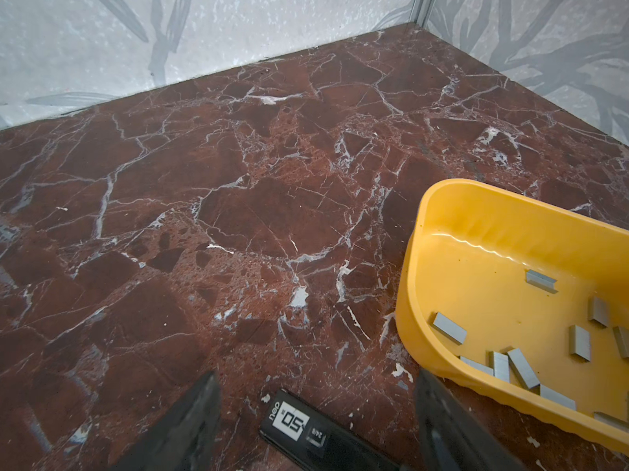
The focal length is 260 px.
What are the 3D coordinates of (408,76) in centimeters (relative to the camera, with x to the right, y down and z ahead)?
(16.7, -26.4, 46.8)

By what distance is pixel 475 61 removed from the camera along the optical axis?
522 mm

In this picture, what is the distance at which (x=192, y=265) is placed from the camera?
0.823ft

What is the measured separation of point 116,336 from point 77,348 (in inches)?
1.06

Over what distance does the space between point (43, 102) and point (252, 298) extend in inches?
15.62

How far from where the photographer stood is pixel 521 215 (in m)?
0.24

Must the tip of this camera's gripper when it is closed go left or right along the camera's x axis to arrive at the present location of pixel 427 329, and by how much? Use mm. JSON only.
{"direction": "right", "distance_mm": 72}

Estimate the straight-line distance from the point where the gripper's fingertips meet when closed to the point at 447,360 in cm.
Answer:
10.5

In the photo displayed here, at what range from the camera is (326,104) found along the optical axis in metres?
0.40

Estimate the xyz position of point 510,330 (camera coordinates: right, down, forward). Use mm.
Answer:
(176, 80, 236)

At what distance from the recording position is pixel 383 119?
1.299ft

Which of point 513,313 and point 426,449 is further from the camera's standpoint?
point 513,313

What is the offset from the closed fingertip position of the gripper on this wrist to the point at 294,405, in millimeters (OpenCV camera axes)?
(-13, 54, 81)

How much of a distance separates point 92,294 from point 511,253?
39.9cm

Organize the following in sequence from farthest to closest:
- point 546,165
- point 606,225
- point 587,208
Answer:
1. point 546,165
2. point 587,208
3. point 606,225

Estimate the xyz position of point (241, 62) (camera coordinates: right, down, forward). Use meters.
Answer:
(-0.132, -0.291, 0.475)

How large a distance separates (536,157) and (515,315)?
0.26 meters

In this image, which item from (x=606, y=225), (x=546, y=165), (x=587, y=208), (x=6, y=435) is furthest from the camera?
(x=546, y=165)

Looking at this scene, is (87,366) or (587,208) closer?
(87,366)

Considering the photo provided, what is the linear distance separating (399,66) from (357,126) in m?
0.20

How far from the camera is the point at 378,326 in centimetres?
23.4

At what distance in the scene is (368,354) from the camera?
0.22m

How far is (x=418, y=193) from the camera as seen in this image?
1.055 feet

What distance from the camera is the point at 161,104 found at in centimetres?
37.1

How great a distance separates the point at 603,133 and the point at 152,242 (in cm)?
66.3

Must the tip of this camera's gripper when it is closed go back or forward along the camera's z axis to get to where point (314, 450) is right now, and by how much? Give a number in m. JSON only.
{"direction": "forward", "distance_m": 0.069}

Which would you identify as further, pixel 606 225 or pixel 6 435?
pixel 606 225
